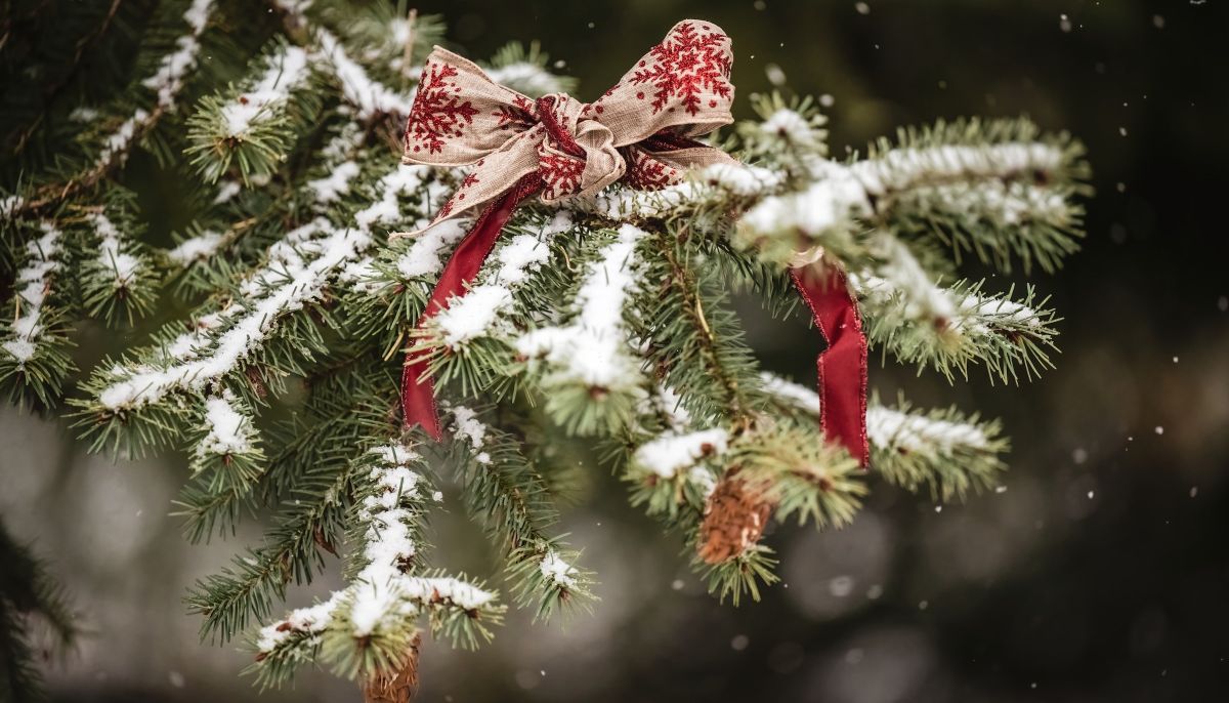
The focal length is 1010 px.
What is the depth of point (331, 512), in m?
0.56
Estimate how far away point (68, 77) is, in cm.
67.3
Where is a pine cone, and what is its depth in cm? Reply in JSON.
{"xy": [731, 520], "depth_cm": 43.8}
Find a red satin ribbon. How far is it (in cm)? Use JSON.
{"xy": [450, 289], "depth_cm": 51.1}
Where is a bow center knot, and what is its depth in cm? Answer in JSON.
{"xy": [574, 148], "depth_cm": 51.3}
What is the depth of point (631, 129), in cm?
52.4
